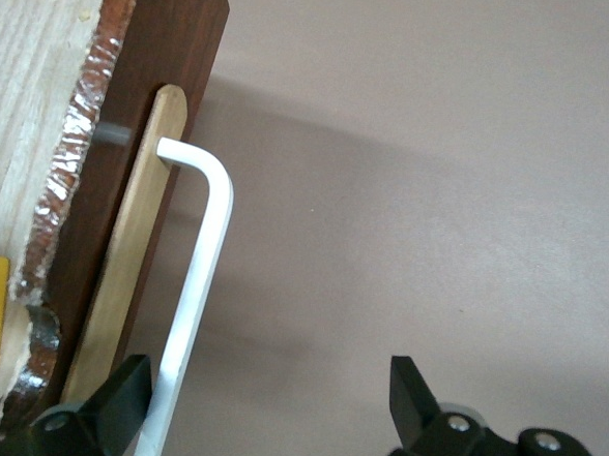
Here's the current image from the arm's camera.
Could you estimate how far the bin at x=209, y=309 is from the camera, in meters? Not found
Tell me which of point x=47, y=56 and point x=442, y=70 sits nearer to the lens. point x=47, y=56
